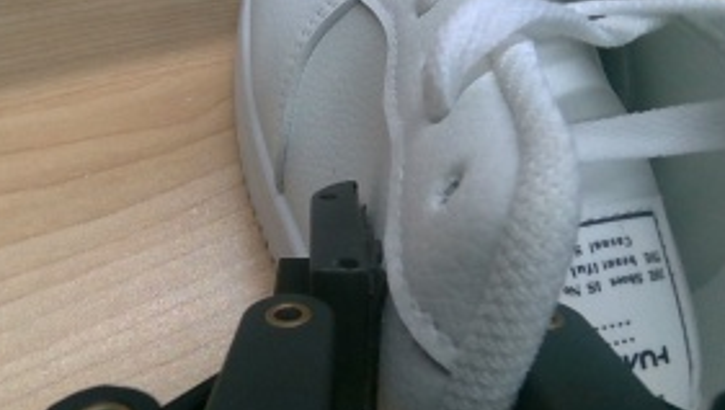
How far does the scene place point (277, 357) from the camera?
2.57 inches

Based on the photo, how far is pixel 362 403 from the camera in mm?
83

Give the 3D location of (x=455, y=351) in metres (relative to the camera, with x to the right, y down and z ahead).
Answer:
(0.012, 0.019, 0.072)

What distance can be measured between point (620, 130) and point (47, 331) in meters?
0.137

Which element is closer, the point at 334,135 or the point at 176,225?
the point at 334,135

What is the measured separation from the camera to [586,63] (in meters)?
0.113

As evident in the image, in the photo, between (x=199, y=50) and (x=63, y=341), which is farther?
(x=199, y=50)

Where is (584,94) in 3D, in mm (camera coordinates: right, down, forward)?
(43, -21, 111)

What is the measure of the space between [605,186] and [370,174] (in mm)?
49

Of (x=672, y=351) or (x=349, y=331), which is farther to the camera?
(x=672, y=351)

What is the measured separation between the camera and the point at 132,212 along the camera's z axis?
0.155m

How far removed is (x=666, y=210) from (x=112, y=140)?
14.7cm

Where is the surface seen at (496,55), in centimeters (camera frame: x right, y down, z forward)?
(2.1, -2.4, 9.1)

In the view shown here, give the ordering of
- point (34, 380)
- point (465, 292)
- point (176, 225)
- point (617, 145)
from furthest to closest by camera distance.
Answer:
point (176, 225), point (34, 380), point (617, 145), point (465, 292)

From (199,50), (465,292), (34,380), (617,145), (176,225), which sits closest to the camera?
(465,292)

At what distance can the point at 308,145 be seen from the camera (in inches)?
5.11

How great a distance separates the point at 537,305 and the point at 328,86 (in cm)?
7.6

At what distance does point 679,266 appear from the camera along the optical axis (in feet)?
0.388

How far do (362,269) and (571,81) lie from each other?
5.8cm

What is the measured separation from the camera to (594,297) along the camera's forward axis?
0.111 m

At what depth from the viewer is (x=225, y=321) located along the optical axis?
14.8 cm

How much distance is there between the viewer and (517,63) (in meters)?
0.087

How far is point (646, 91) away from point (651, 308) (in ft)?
0.147
